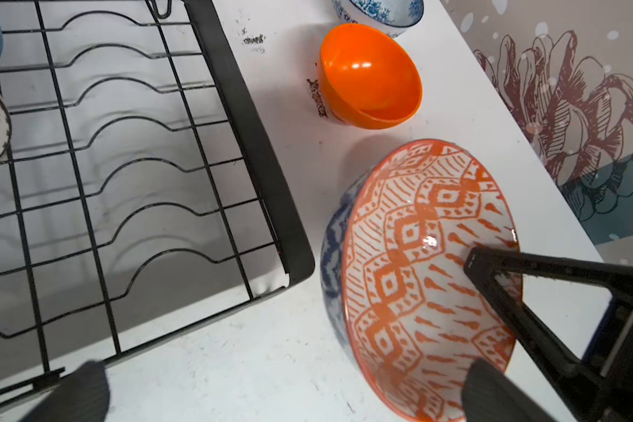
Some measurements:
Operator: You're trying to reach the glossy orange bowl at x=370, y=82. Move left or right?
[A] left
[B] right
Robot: B
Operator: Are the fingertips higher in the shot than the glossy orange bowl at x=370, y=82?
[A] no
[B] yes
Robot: A
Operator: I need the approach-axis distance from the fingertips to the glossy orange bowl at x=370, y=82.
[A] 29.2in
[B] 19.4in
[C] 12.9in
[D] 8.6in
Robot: C
